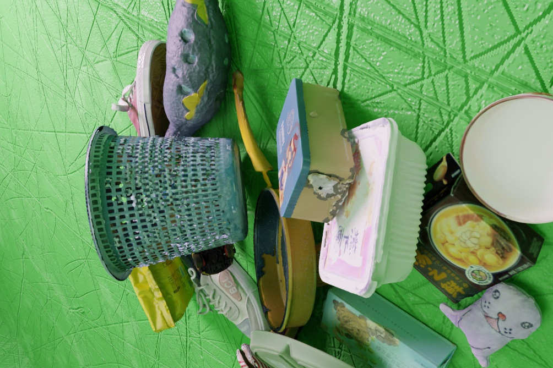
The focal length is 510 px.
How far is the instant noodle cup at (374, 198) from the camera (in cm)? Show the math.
Edge pixels: (388, 118), (363, 297)
Actual size ~ 19.0 cm
Size in the image = sqrt((388 - 363)**2 + (297 - 118)**2) = 181 px
Distance = focal length * actual size / size in the image = 510 * 19.0 / 181 = 53.5 cm
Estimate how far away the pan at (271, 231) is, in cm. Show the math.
Edge pixels: (242, 74), (273, 330)
Actual size ~ 35.4 cm
Size in the image = sqrt((273 - 242)**2 + (330 - 74)**2) = 258 px
Distance = focal length * actual size / size in the image = 510 * 35.4 / 258 = 70.0 cm
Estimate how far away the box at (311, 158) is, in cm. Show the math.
Edge pixels: (313, 83), (317, 222)
Actual size ~ 15.9 cm
Size in the image = sqrt((317 - 313)**2 + (222 - 83)**2) = 139 px
Distance = focal length * actual size / size in the image = 510 * 15.9 / 139 = 58.3 cm
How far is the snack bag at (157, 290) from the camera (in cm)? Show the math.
Edge pixels: (144, 266), (171, 327)
Actual size ~ 12.6 cm
Size in the image = sqrt((171 - 144)**2 + (327 - 266)**2) = 67 px
Distance = focal length * actual size / size in the image = 510 * 12.6 / 67 = 95.9 cm
